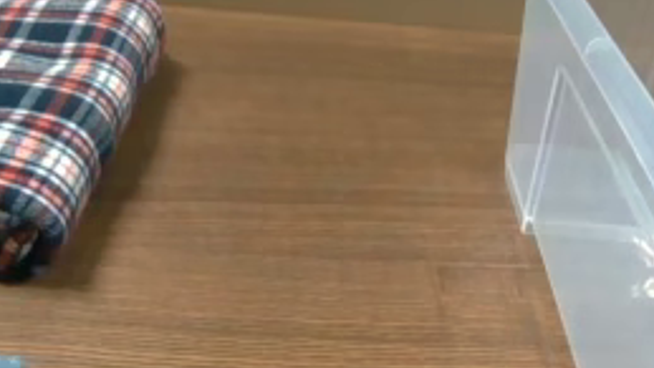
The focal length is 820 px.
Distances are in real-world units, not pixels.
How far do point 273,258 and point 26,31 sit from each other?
0.183 m

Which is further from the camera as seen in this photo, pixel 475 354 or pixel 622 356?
pixel 475 354

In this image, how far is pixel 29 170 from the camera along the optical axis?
0.343m

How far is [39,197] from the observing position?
0.334 meters

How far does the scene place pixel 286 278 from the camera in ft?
1.230

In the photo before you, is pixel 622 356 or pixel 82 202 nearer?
pixel 622 356

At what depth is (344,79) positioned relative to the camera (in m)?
0.540

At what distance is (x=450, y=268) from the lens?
1.274 ft

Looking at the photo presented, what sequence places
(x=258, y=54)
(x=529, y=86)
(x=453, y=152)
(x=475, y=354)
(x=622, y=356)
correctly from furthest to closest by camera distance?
(x=258, y=54)
(x=453, y=152)
(x=529, y=86)
(x=475, y=354)
(x=622, y=356)

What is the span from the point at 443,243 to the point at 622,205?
132 mm

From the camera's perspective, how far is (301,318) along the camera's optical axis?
0.354 meters

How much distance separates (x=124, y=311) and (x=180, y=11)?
0.316m

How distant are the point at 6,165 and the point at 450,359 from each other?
0.199 m

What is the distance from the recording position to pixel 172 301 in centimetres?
35.7

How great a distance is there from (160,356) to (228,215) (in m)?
0.095

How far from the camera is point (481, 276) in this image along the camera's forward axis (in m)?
0.387

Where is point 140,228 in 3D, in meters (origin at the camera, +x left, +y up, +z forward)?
(0.089, -0.020, 0.396)

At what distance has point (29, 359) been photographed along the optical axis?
326 millimetres

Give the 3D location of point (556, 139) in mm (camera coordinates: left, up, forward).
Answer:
(-100, 19, 355)

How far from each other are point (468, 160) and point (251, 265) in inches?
6.06

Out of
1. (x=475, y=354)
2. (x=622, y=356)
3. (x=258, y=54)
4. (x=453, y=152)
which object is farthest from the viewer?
(x=258, y=54)

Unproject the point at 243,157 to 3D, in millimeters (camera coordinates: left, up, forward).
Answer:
(46, 15, 453)

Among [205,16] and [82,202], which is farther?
[205,16]
